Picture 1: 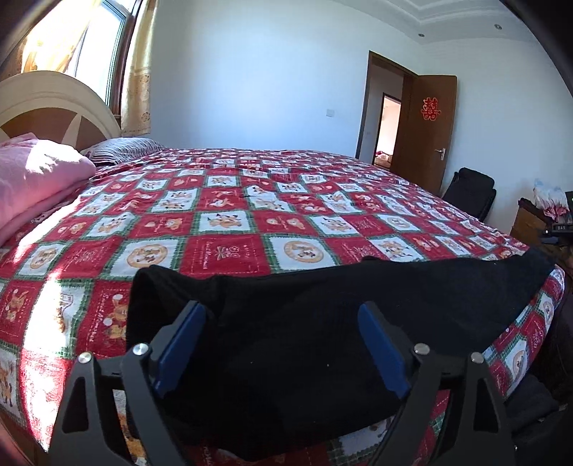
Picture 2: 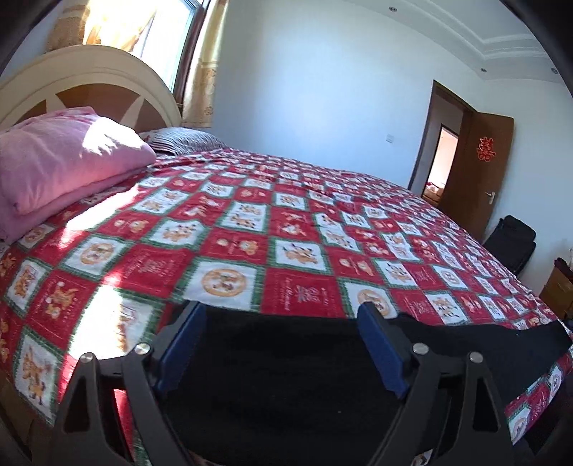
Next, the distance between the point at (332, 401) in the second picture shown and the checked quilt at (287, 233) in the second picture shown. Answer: 302 millimeters.
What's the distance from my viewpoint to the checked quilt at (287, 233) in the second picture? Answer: 403 millimeters.
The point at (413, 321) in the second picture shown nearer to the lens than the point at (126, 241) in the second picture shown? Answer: Yes.
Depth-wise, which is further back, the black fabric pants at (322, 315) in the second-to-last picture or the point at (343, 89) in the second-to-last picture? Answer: The point at (343, 89) in the second-to-last picture.
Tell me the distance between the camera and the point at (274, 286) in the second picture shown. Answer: 263 millimeters.
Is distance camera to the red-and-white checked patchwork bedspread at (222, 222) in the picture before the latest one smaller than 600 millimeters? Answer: Yes.
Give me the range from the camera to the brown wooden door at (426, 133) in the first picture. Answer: 2081 millimeters.
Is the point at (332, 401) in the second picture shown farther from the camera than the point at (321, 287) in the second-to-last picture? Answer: No.
